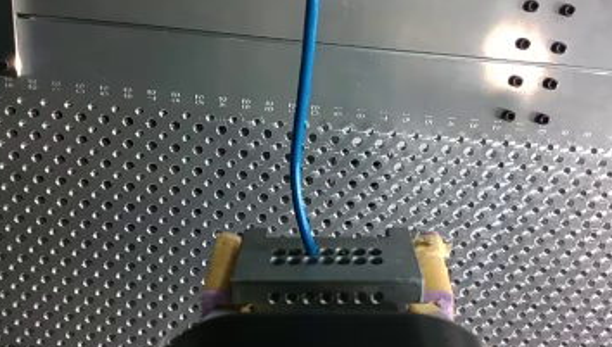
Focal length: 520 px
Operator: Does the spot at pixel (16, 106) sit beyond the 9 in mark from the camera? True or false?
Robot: true
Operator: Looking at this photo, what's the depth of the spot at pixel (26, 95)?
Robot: Estimated at 45.0 cm.
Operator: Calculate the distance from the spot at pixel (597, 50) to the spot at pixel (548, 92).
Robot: Best guess: 5.0 cm.
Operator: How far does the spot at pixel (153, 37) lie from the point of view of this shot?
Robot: 43.4 cm from the camera.
